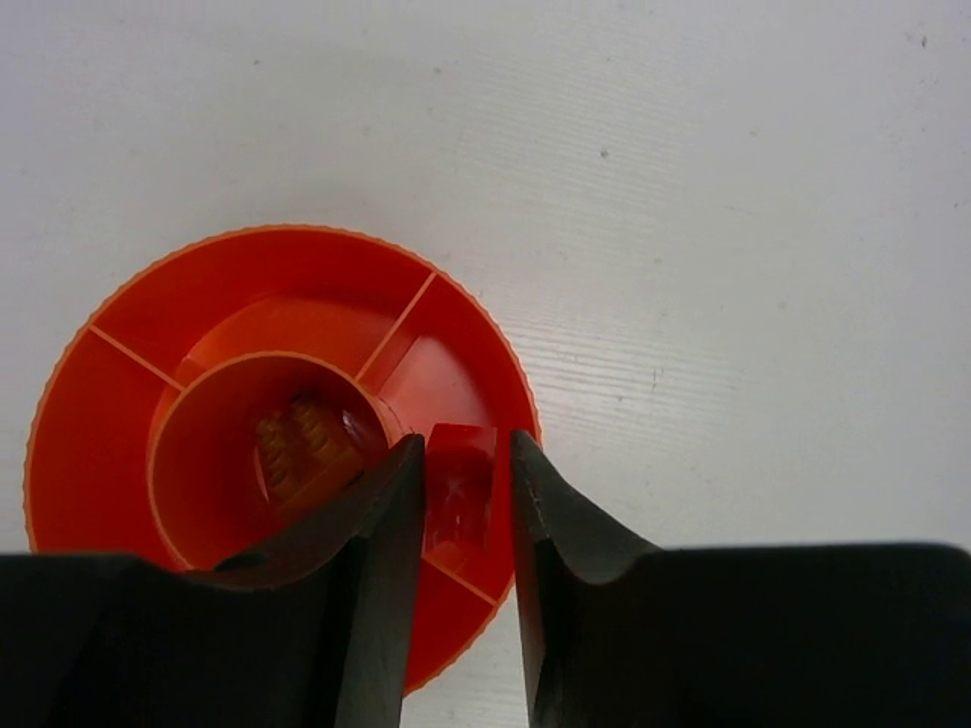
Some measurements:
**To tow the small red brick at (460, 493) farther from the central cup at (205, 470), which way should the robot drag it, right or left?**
right

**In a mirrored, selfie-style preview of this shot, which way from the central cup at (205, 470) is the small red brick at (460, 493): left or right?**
left

